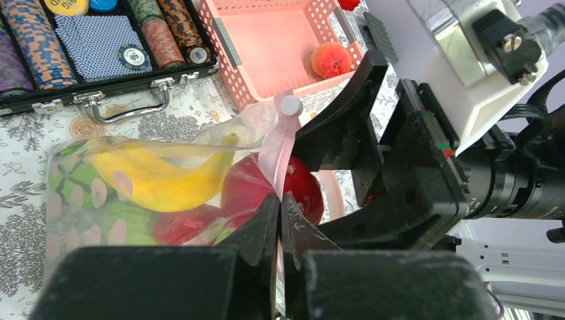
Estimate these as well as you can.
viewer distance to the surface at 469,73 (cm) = 11.7
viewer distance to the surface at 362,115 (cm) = 20.0
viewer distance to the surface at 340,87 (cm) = 65.0
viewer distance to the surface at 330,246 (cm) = 7.9
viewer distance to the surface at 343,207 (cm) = 55.3
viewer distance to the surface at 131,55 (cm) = 40.2
